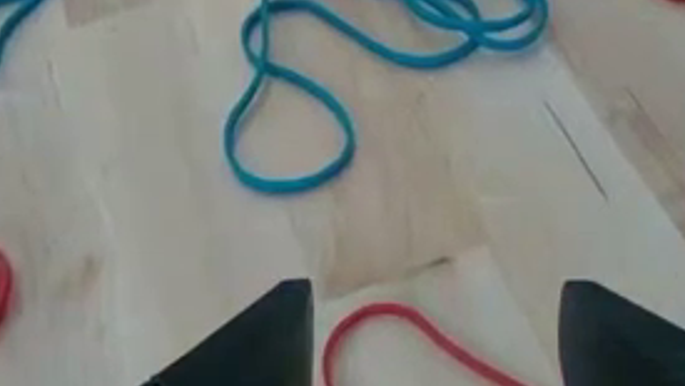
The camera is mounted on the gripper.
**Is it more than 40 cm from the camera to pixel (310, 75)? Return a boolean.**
false

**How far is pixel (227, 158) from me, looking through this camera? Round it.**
about 22 cm

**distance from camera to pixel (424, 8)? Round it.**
about 25 cm

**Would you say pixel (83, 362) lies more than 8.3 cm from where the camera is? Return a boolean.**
true

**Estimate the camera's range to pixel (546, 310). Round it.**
about 19 cm

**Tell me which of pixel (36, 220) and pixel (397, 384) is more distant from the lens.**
pixel (36, 220)

